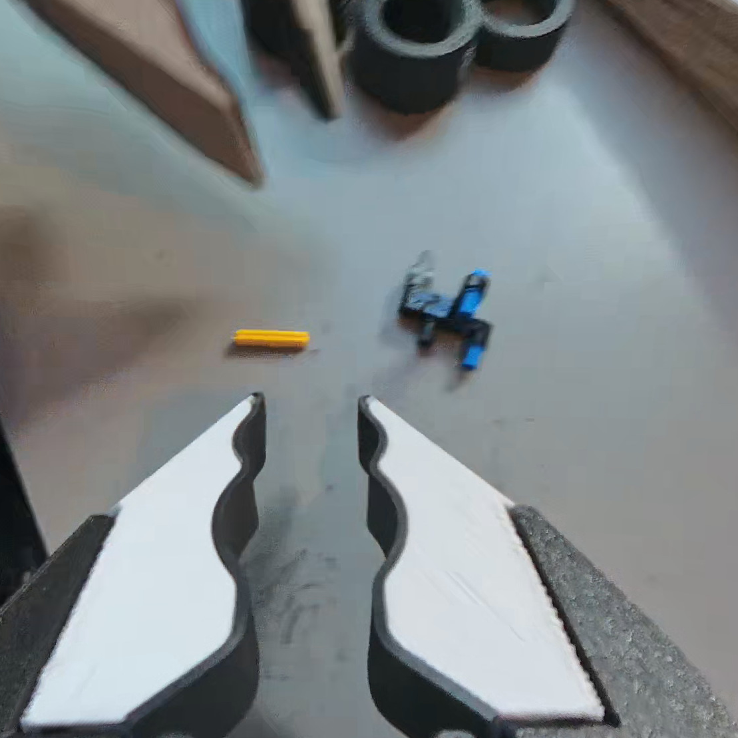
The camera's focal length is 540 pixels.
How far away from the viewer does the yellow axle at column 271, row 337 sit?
About 6.9in.
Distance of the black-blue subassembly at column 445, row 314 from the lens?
About 7.2in.
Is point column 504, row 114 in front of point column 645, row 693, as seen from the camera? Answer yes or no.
No.
